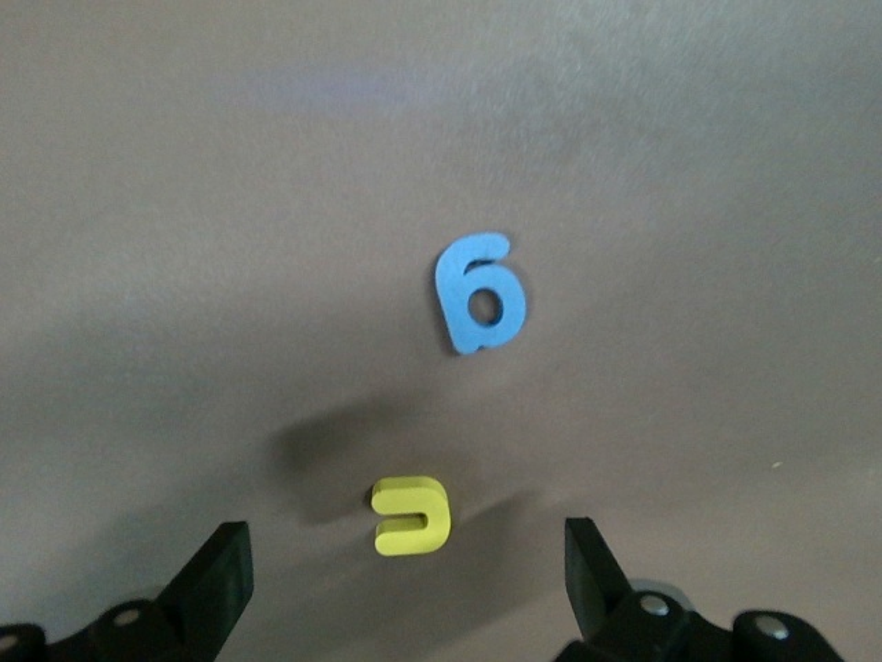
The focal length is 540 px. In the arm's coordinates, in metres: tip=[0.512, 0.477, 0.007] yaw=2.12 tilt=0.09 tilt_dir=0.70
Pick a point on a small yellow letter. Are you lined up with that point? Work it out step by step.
Small yellow letter: at (409, 516)
Going straight down, the gripper lands at: (409, 518)
Offset right in the image: about -0.001 m
Offset up in the image: about -0.003 m
Image right, in the arm's axes = (cos(yaw), sin(yaw)) = (cos(2.12), sin(2.12)) = (-0.522, 0.853)
Image up, in the arm's axes = (-sin(yaw), cos(yaw)) = (-0.853, -0.522)
Move = offset right * image right + offset up * image up = -0.001 * (-0.522, 0.853) + (-0.003) * (-0.853, -0.522) = (0.003, 0.001) m
Target = tip + move = (0.512, 0.477) + (0.003, 0.001) = (0.515, 0.478) m
Distance to move = sqrt(0.003^2 + 0.001^2) = 0.003 m
Lined up (within 0.02 m)? 0.003 < 0.02, so yes
